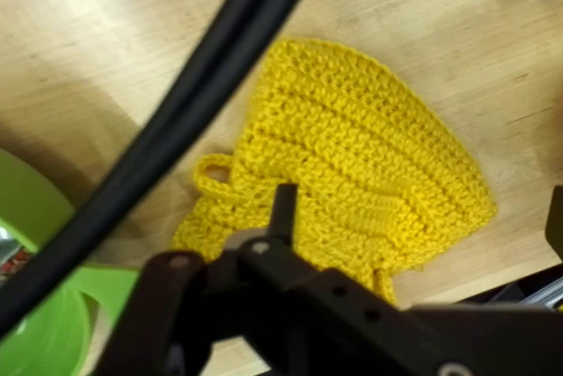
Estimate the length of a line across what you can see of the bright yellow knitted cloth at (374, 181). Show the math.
True size: about 16.6 cm
Endpoints: (238, 141), (491, 217)
Size in pixels = sqrt((491 - 238)^2 + (217 - 141)^2) = 264 px
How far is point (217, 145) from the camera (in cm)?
28.5
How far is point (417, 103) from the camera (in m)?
0.28
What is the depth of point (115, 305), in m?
0.24
